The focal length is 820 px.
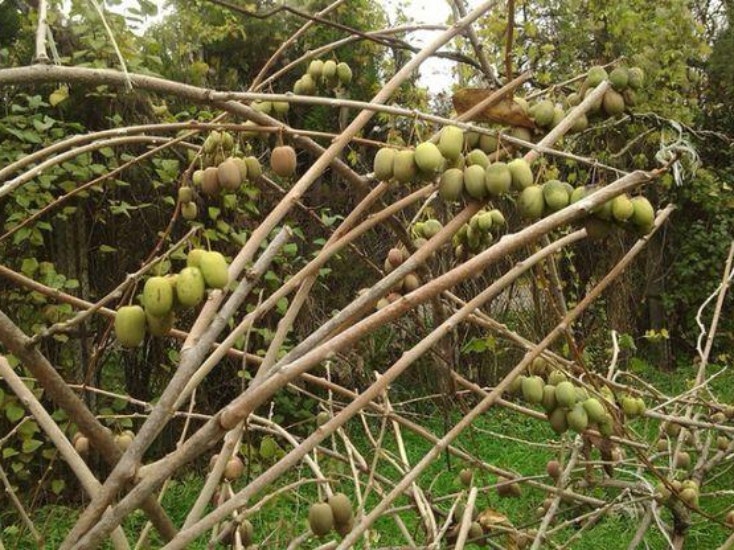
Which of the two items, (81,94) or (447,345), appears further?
(81,94)

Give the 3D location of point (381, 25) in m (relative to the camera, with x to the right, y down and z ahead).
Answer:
(0.10, -1.67, 5.50)

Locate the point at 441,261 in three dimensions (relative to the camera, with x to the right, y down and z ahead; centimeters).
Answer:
(36, -7, 401)

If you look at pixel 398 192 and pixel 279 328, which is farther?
pixel 398 192

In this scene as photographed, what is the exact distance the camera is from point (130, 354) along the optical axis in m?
3.50

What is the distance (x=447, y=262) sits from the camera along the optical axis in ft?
15.3

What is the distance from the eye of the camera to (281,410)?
3.80 meters

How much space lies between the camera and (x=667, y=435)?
2.30m

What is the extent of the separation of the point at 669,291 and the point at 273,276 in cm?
420

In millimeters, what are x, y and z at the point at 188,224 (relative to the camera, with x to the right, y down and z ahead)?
(-735, -210, 3385)

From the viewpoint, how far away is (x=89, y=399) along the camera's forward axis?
3.25 meters

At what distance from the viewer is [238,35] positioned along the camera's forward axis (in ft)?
16.0

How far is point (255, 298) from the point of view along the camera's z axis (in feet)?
11.7

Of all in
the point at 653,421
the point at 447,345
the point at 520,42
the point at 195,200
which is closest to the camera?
the point at 447,345

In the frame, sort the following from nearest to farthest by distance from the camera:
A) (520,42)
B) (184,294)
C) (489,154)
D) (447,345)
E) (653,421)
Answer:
(184,294)
(489,154)
(447,345)
(653,421)
(520,42)

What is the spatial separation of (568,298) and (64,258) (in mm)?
3807

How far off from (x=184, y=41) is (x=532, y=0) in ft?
9.06

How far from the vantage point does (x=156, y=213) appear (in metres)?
3.40

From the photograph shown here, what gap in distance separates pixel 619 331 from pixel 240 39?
334cm

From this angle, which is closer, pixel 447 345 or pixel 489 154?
pixel 489 154

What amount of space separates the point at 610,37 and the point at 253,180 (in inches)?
209

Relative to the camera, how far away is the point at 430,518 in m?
1.22

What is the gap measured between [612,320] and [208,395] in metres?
3.31
